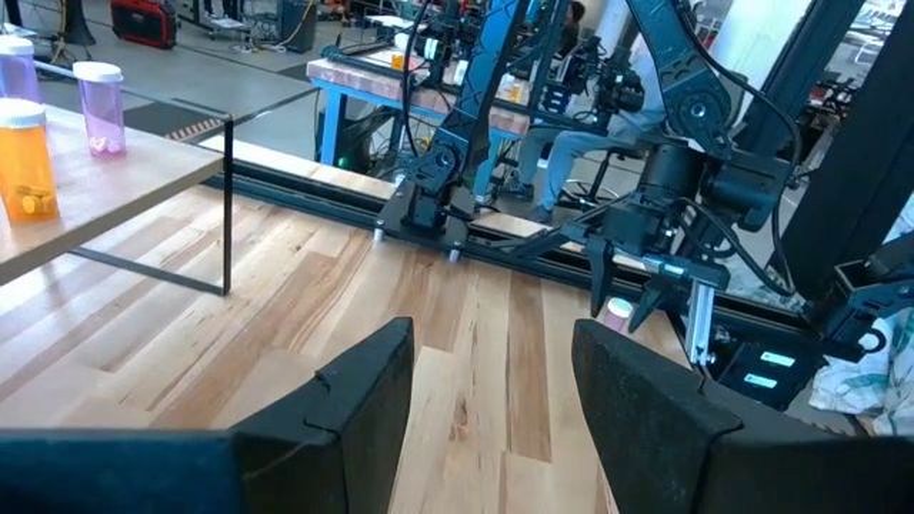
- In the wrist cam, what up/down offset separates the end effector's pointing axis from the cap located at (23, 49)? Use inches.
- 3.4 in up.
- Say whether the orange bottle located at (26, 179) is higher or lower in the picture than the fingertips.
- Higher.
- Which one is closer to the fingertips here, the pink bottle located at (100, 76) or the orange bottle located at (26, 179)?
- The orange bottle.
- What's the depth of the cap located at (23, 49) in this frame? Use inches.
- ~13.0 in.
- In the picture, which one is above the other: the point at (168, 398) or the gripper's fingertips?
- The gripper's fingertips.
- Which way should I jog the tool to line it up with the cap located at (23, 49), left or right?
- Left.
